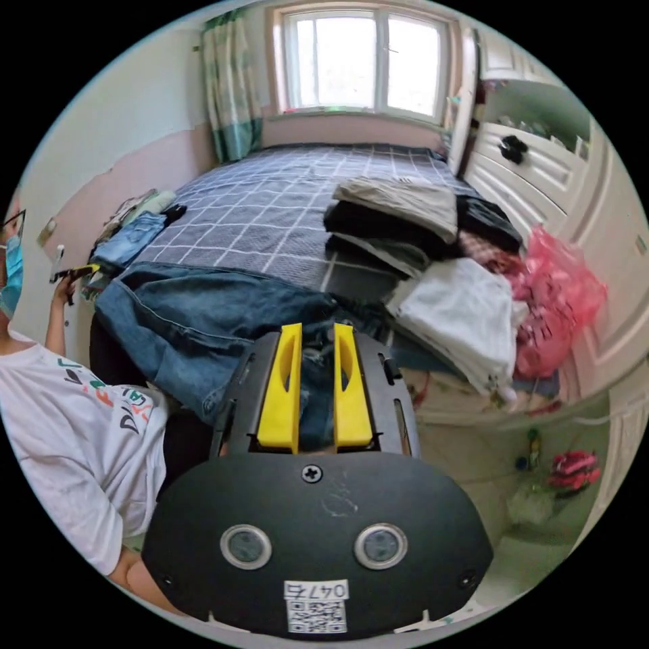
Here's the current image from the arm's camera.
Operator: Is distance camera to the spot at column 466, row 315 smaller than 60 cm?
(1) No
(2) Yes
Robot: (2) Yes
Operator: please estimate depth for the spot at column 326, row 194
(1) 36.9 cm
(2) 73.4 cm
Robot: (2) 73.4 cm
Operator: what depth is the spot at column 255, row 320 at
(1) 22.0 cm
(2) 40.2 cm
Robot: (2) 40.2 cm
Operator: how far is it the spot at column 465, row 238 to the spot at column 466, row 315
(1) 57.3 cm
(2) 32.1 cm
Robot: (2) 32.1 cm
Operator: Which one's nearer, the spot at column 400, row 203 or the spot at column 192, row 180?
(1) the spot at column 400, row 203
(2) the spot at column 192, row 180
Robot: (1) the spot at column 400, row 203
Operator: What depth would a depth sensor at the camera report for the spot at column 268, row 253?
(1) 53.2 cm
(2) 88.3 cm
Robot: (1) 53.2 cm
